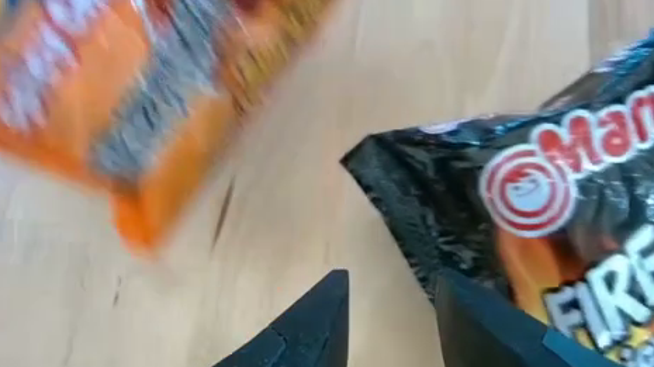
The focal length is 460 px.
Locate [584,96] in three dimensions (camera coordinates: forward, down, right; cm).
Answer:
(12.0, -2.3, 6.9)

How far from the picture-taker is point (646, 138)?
11.4 centimetres

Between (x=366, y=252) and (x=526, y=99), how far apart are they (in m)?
0.089

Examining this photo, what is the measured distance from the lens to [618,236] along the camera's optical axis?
0.364 feet

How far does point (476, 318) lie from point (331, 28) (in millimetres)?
157

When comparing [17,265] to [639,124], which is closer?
[639,124]

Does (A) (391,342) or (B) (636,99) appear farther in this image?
(A) (391,342)

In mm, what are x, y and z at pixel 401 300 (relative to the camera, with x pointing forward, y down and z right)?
(166, 43, 28)

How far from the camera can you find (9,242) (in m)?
0.196

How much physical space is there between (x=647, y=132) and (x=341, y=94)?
11.3 cm

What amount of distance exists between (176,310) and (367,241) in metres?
0.079

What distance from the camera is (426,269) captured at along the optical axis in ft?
0.451

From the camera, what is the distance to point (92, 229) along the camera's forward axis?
192mm

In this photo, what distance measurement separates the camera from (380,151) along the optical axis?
0.137 meters

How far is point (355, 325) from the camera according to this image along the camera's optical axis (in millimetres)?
165

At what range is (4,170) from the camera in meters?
0.207

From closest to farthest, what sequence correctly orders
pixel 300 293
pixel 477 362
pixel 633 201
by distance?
1. pixel 477 362
2. pixel 633 201
3. pixel 300 293

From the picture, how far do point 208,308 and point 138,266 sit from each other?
0.035 meters

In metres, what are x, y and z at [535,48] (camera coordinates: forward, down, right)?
(0.185, -0.055, 0.085)

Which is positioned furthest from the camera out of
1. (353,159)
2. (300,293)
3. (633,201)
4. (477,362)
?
(300,293)

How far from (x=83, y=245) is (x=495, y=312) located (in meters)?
0.172

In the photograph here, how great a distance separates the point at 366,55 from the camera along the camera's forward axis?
196 millimetres

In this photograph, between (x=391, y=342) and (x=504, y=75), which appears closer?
(x=391, y=342)
